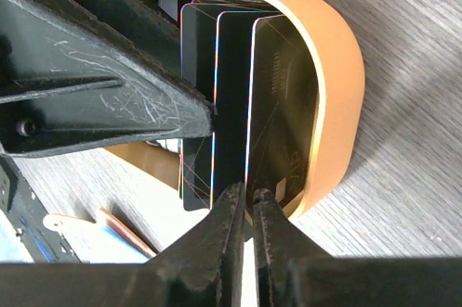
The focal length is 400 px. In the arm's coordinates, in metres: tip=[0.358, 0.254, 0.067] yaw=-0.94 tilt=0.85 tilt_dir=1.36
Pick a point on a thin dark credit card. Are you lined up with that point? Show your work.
Thin dark credit card: at (235, 20)
Going straight down, the gripper lands at: (320, 157)
Gap right in the image ≈ -0.005 m
Gap up in the image ≈ 0.062 m
Image right, in the arm's axes = (cos(yaw), sin(yaw)) = (cos(-0.94), sin(-0.94)) = (0.590, -0.808)
Image up, in the arm's axes = (-sin(yaw), cos(yaw)) = (0.808, 0.590)
Move = gap right × image right + gap up × image up = -0.005 × (0.590, -0.808) + 0.062 × (0.808, 0.590) = (0.047, 0.041) m
Target = tip + move = (0.358, 0.254) + (0.047, 0.041) = (0.405, 0.295) m
Distance to move = √(0.047² + 0.041²) = 0.062 m
Lined up (within 0.02 m)? 0.062 ≥ 0.02, so no
